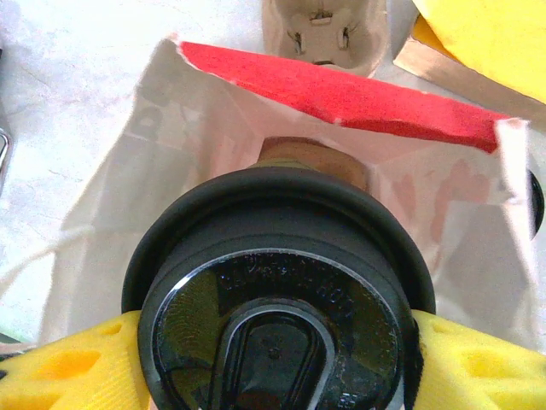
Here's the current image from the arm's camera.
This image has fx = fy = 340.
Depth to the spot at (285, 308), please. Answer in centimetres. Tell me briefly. Somewhere near 7.8 cm.
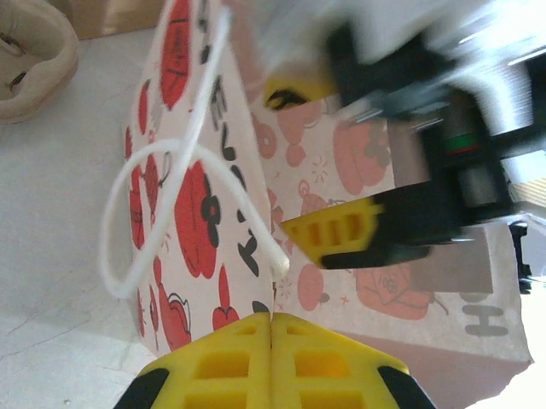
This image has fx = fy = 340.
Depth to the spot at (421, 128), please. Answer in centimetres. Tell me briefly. Somewhere near 10.8 cm.
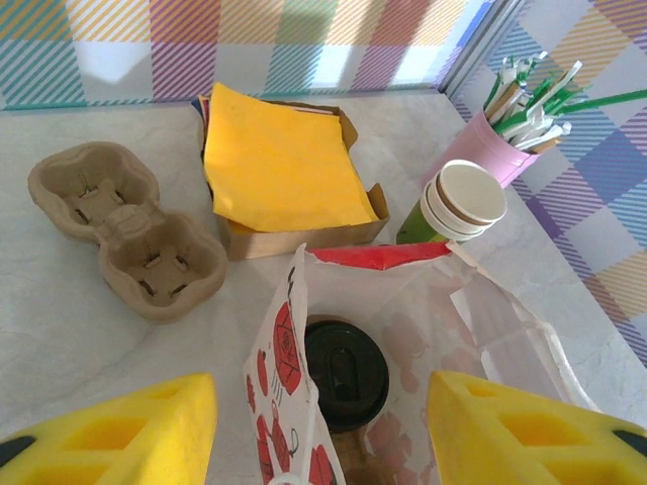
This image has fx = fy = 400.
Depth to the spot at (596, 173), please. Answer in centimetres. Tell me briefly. Somewhere near 66.1 cm.
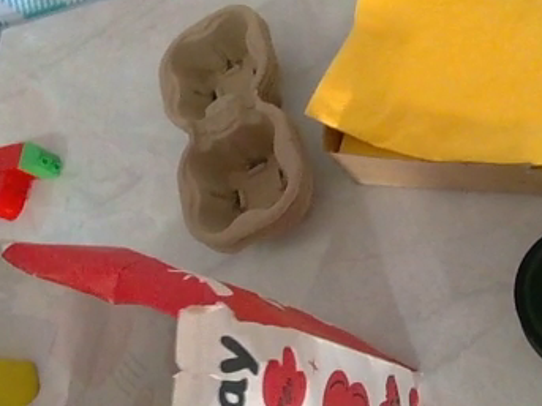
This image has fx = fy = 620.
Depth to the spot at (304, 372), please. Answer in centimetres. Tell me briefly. Somewhere near 24.7 cm.
